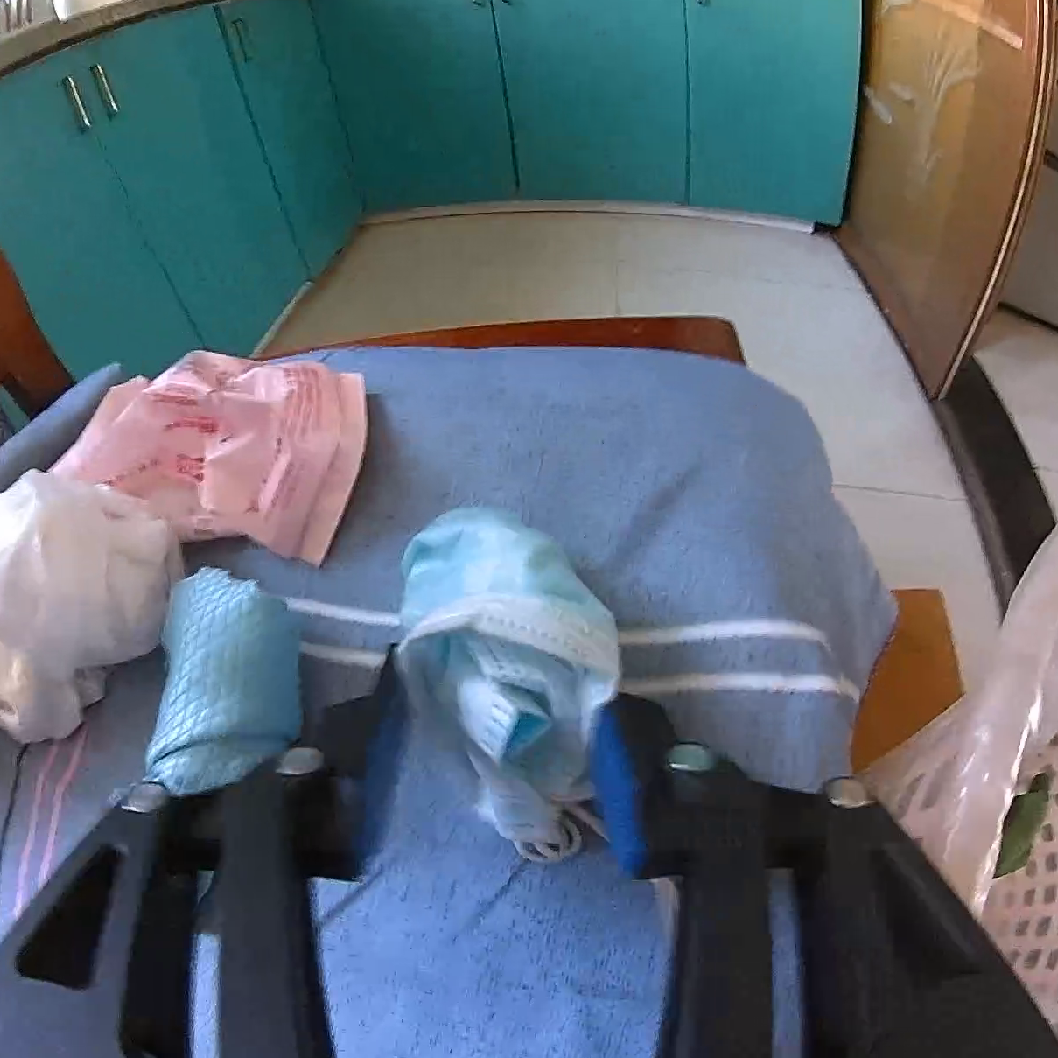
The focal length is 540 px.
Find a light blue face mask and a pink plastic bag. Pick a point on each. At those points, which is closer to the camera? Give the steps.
Light blue face mask: pixel (507, 647), depth ≈ 10.0 cm
Pink plastic bag: pixel (231, 444), depth ≈ 15.6 cm
Comparison: 10.0 < 15.6
Closer to the camera: light blue face mask
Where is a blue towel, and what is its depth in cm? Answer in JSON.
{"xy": [231, 702], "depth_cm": 11.4}
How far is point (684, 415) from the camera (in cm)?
16.9
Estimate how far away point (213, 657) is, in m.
0.119
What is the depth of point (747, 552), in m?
0.135
